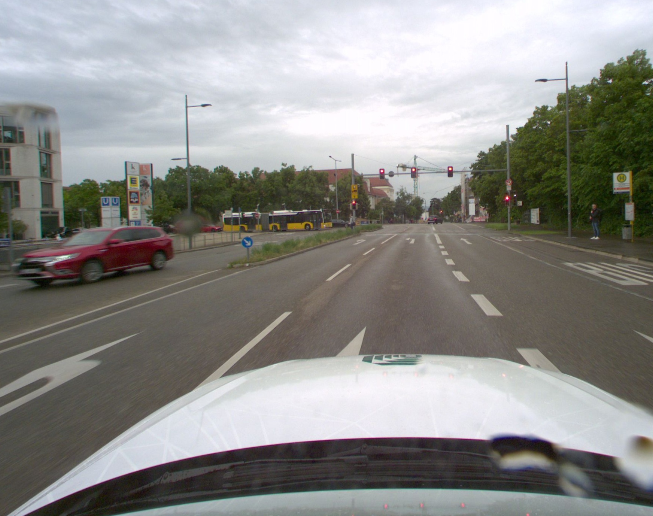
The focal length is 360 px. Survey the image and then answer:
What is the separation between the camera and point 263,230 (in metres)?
57.9

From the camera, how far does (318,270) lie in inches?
426

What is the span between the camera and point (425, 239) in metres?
22.2

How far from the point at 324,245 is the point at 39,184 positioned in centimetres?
4978

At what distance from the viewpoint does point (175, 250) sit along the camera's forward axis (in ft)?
51.3

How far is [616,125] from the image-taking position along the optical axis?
18.9 meters

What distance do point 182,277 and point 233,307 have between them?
562 cm

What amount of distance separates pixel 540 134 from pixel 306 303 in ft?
113

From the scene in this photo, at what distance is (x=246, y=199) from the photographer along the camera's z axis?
8155cm

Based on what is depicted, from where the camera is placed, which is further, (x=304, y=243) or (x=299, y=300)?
(x=304, y=243)

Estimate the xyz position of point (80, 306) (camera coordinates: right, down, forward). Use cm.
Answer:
(-480, 90, 839)

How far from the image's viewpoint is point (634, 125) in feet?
55.0

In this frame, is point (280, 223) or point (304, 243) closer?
point (304, 243)

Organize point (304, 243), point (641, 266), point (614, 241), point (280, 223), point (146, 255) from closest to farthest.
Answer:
point (641, 266) < point (146, 255) < point (614, 241) < point (304, 243) < point (280, 223)

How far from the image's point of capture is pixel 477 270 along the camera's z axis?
9646 mm

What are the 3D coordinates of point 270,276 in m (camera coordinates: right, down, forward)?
(-1.41, 0.45, 10.39)

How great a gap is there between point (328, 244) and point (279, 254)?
611cm

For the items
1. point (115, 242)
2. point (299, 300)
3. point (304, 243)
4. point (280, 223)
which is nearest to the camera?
point (299, 300)

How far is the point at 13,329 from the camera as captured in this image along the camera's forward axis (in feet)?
22.8

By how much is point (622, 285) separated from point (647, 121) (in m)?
16.7

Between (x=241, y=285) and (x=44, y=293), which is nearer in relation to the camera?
(x=241, y=285)

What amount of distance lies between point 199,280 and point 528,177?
3119 centimetres

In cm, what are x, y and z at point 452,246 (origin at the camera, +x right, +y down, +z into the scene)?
(632, -56, 1729)
